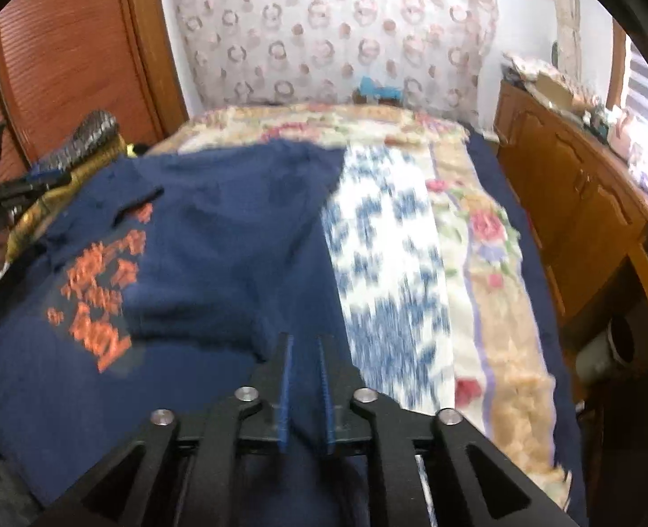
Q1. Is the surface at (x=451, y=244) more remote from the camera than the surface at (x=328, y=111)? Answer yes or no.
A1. no

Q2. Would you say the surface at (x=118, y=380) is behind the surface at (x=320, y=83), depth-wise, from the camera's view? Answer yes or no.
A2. no

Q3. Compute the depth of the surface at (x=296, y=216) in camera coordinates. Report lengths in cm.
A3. 23.3 cm

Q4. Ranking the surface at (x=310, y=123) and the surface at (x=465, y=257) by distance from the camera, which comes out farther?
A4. the surface at (x=310, y=123)

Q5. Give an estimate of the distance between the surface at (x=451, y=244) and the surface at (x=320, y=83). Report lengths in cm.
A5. 171.7 cm

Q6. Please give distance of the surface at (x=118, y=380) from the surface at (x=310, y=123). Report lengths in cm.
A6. 119.8 cm

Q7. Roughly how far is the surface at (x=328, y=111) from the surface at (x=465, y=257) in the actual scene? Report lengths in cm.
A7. 99.6 cm

